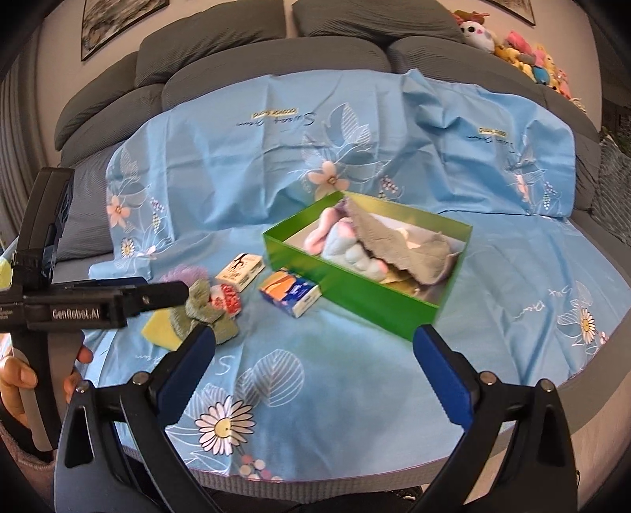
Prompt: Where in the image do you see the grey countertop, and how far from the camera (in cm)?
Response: I can't answer that: there isn't a grey countertop in the photo.

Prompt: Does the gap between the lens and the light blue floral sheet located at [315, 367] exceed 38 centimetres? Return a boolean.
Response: false

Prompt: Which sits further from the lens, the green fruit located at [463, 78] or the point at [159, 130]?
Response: I can't find the green fruit in this picture.

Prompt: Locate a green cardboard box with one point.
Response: [355, 290]

